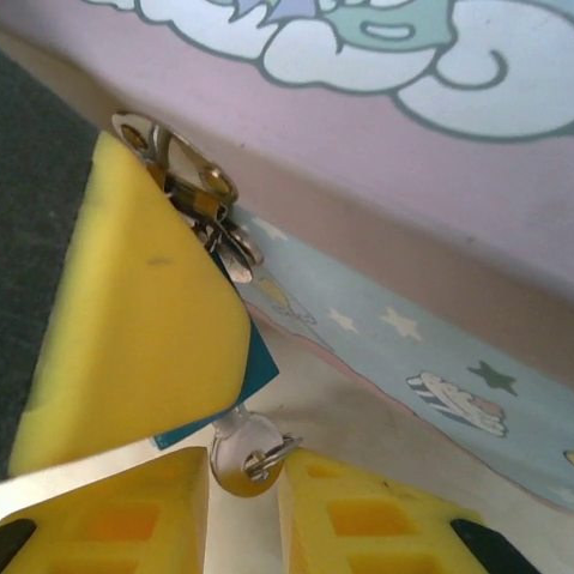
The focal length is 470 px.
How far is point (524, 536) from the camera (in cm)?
11.9
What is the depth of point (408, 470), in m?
0.126
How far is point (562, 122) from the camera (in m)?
0.046
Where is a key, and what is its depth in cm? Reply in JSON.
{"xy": [241, 458], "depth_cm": 9.6}
